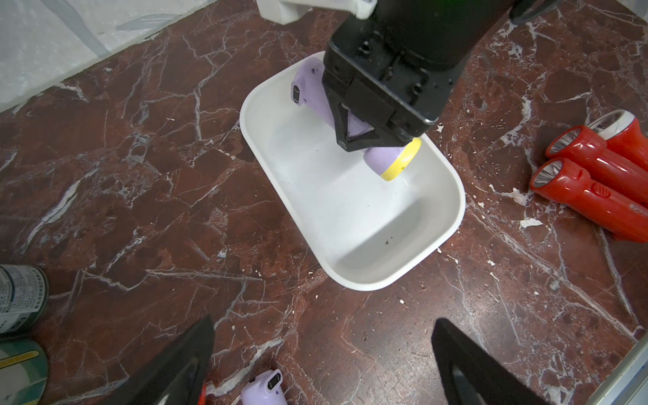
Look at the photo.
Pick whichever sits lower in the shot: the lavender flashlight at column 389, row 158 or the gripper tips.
The gripper tips are lower in the shot.
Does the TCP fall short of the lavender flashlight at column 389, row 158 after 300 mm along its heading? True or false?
false
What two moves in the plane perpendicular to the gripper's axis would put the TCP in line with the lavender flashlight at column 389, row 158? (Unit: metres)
It's 0.057 m right and 0.031 m up.
